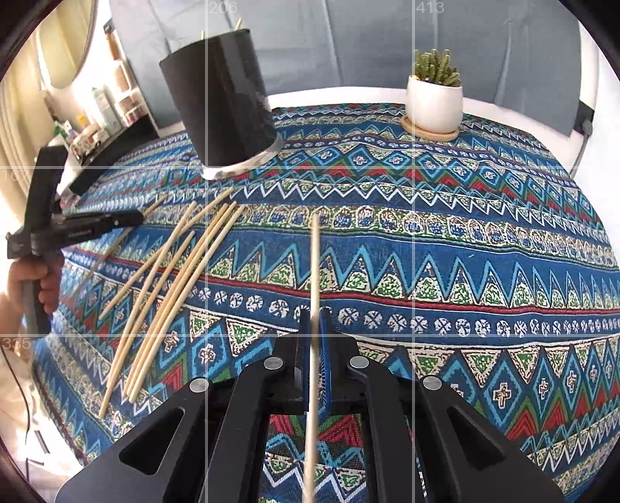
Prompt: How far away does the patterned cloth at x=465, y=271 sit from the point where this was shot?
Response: 13.8 cm

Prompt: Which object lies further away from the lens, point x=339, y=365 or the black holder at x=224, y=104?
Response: the black holder at x=224, y=104

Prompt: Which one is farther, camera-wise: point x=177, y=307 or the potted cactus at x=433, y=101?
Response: the potted cactus at x=433, y=101

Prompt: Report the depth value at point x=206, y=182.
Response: 25.9 cm

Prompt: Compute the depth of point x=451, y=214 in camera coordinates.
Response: 16.8 cm

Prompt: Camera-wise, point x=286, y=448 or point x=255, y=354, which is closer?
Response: point x=286, y=448

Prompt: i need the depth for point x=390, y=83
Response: 36.8 cm

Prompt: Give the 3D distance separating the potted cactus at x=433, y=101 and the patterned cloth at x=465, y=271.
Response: 20.7 cm

